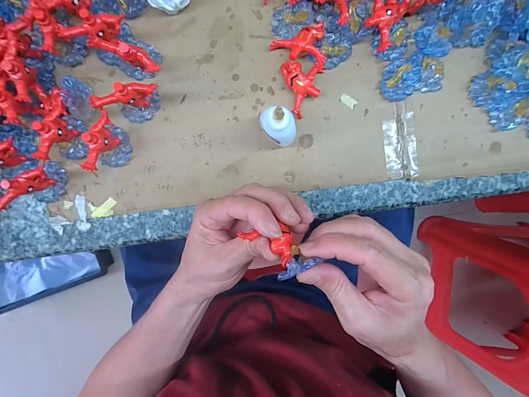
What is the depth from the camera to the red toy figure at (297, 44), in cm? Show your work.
Opposite edges: (269, 49), (319, 49)
Physical size across the view ~ 4.4 cm
Size in pixels = 319 - 269 = 50 px
Focal length ~ 280 px
Depth = focal length * physical size / size in pixels = 280 * 4.4 / 50 = 24.6 cm
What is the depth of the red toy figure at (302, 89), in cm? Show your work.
Opposite edges: (285, 62), (301, 118)
Physical size across the view ~ 5.3 cm
Size in pixels = sqrt((301 - 285)**2 + (118 - 62)**2) = 58 px
Depth = focal length * physical size / size in pixels = 280 * 5.3 / 58 = 25.6 cm
